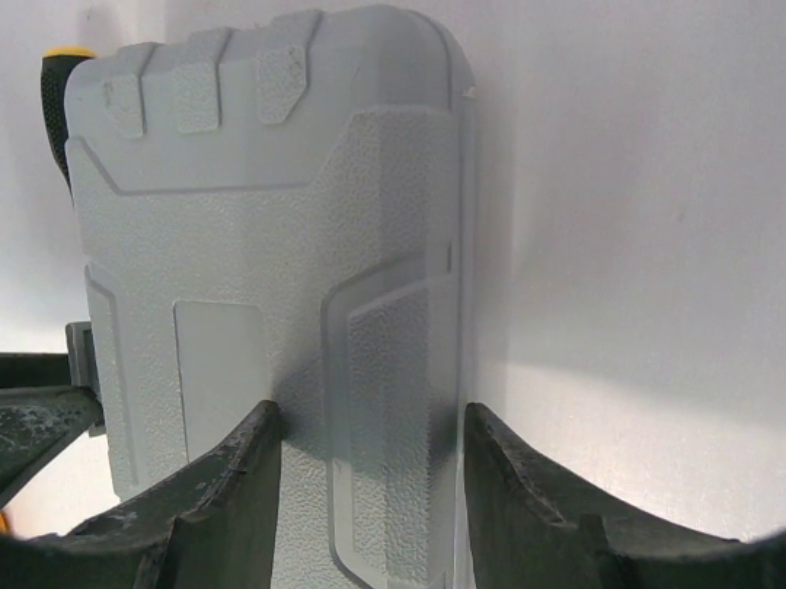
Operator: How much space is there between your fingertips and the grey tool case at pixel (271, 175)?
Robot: Around 6.5 cm to the grey tool case.
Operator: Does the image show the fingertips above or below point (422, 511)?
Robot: The fingertips appear above point (422, 511) in the image.
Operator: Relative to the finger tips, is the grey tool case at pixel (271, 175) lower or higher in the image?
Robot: In the image, the grey tool case at pixel (271, 175) appears higher than the finger tips.
